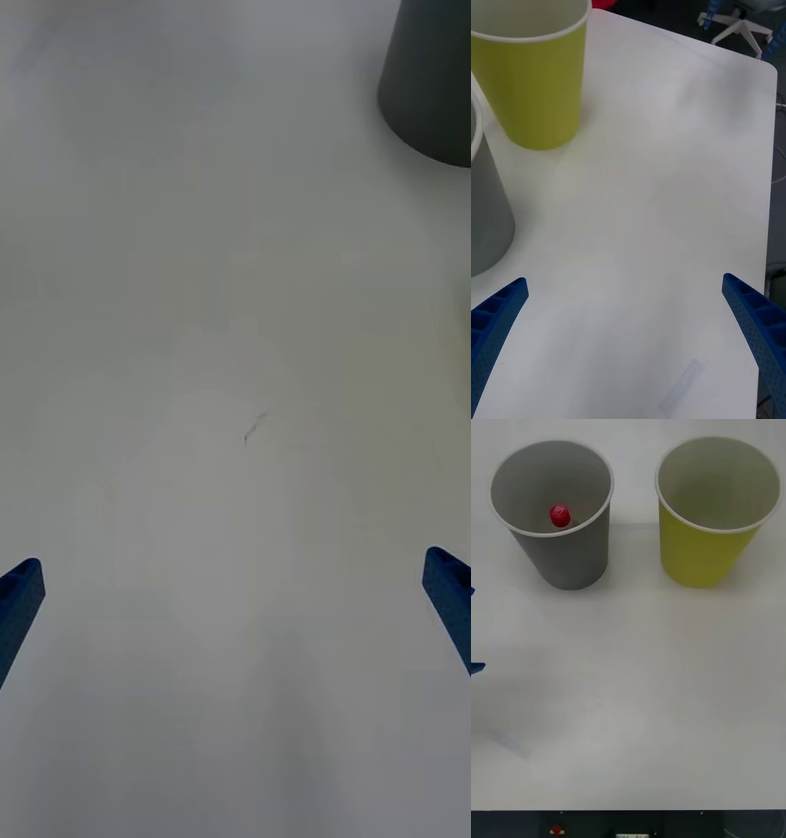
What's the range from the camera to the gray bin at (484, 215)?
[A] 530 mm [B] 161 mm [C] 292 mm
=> [C] 292 mm
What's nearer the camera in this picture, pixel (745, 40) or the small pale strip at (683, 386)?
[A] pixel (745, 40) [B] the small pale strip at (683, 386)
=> [B] the small pale strip at (683, 386)
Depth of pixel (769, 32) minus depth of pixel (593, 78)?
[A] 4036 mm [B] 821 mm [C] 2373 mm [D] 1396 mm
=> [D] 1396 mm
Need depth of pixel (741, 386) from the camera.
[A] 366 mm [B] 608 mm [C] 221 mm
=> [A] 366 mm
